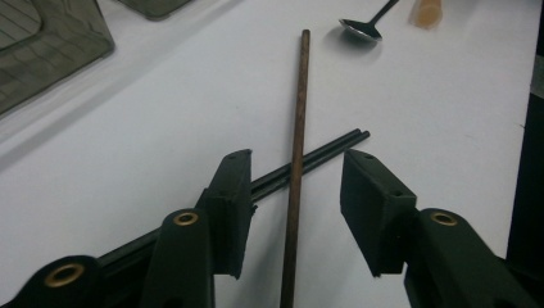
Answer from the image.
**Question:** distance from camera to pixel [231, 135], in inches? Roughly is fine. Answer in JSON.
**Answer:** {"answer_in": 6}

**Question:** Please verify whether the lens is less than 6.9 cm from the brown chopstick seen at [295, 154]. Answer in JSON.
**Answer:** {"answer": false}

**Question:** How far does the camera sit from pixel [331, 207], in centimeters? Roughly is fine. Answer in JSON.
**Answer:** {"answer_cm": 15}

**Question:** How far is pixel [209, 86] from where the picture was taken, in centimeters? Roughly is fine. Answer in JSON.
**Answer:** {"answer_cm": 18}

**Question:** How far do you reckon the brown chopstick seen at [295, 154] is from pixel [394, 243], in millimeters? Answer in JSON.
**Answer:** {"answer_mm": 89}

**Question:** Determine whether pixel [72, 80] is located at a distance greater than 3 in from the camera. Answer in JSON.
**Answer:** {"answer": true}

